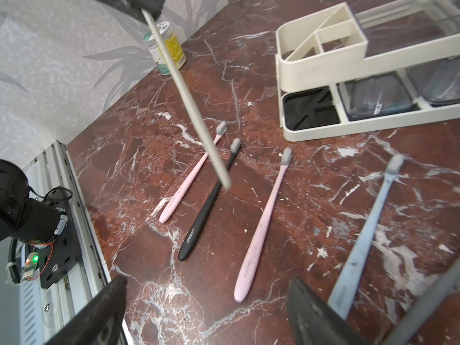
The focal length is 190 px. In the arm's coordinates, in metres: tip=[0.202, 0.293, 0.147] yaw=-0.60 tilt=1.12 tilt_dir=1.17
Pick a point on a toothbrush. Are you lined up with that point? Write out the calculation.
Toothbrush: at (247, 273)
Going straight down, the gripper lands at: (255, 305)
Gap right in the picture ≈ -0.004 m
Gap up in the picture ≈ 0.026 m
Picture right, in the arm's axes = (cos(yaw), sin(yaw)) = (cos(-0.60), sin(-0.60)) = (0.825, -0.565)
Picture up, in the arm's axes = (-sin(yaw), cos(yaw)) = (0.565, 0.825)
Move = gap right × picture right + gap up × picture up = -0.004 × (0.825, -0.565) + 0.026 × (0.565, 0.825) = (0.011, 0.024) m
New position = tip + move = (0.202, 0.293) + (0.011, 0.024) = (0.213, 0.317) m
Length of the move = √(0.011² + 0.024²) = 0.026 m
Lined up (within 0.02 m)? 0.026 ≥ 0.02, so no
